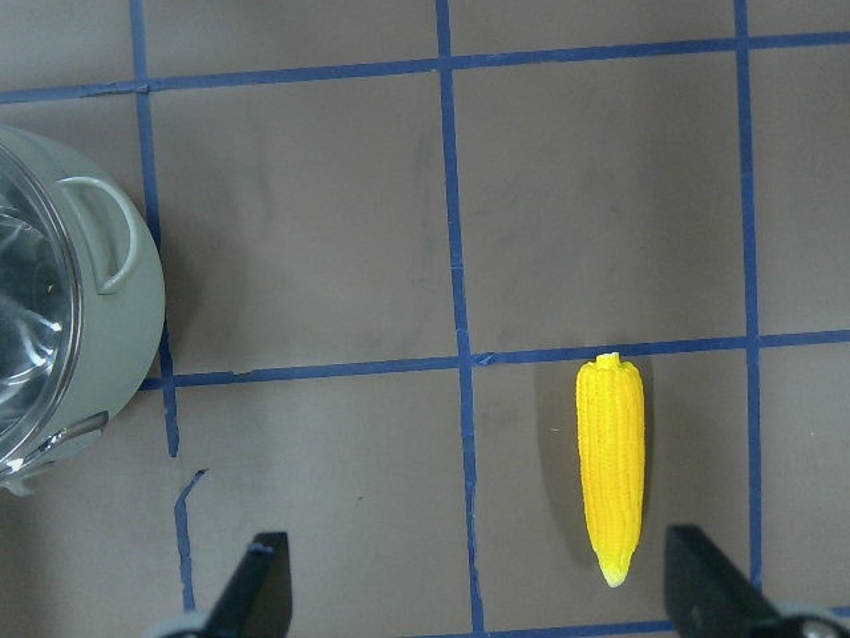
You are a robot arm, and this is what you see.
If your gaze crosses the photo side to side and lands on the corn later than the lid, which edge is it heading toward, left or right?
right
From the camera's view, to catch the lid before it topples sideways into the corn, put the support on its right or left side?
right
